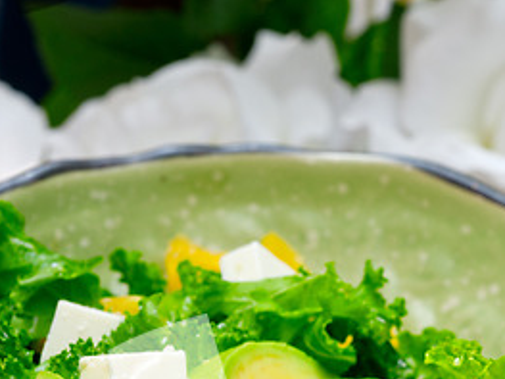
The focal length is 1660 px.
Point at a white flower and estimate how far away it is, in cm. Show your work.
Location: (216, 102)
Endpoints: (54, 133), (346, 87)
Size in pixels = √((346 − 54)² + (133 − 87)²) = 296 px
Actual size ≈ 10.6 cm
Distance from the camera = focal length × actual size / size in pixels = 1660 × 10.6 / 296 = 59.4 cm
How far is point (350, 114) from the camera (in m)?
0.60
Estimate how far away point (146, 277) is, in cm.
47.6
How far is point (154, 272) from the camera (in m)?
0.48
